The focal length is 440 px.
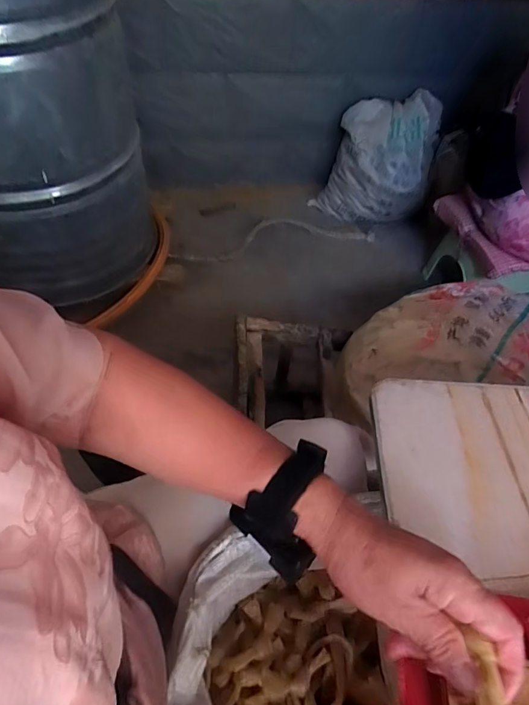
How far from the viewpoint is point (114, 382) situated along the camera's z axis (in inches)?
11.73

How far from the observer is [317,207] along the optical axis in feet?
5.042

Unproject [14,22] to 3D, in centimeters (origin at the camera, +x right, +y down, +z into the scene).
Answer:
(-37.7, -49.7, 68.1)

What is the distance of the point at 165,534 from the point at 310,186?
1439mm

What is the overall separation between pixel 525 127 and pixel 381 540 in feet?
3.516

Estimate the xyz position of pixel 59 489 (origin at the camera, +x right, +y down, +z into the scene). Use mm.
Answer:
(-93, 62, 198)

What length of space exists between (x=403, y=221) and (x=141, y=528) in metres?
1.300

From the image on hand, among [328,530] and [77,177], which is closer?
[328,530]

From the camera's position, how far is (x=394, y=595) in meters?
0.246

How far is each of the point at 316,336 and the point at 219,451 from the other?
0.567 meters

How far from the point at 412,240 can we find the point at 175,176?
2.684ft

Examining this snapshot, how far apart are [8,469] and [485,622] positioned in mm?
257

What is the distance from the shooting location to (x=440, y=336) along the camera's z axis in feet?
2.251

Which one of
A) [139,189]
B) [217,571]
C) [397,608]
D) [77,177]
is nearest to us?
[397,608]

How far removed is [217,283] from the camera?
3.807 ft

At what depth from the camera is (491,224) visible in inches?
38.57

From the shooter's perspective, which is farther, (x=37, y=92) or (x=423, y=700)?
(x=37, y=92)

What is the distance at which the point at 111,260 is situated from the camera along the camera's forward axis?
1.118 meters

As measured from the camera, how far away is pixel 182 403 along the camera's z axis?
305mm

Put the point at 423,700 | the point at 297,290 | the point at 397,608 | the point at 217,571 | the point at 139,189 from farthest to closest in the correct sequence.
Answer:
the point at 297,290
the point at 139,189
the point at 217,571
the point at 423,700
the point at 397,608

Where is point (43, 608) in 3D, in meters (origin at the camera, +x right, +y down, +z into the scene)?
(-0.088, 0.102, 0.173)

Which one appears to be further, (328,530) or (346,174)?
(346,174)

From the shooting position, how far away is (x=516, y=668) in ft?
0.760
